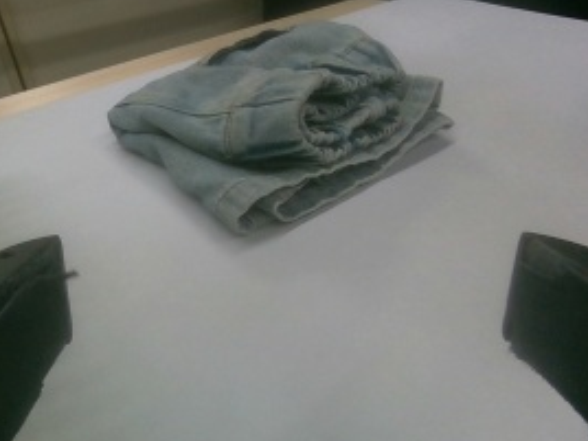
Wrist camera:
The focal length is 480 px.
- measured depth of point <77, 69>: 1438 millimetres
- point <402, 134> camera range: 307 millimetres
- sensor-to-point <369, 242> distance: 257 millimetres
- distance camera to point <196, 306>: 218 millimetres
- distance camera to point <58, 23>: 1336 millimetres
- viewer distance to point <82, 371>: 188 millimetres
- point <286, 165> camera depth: 266 millimetres
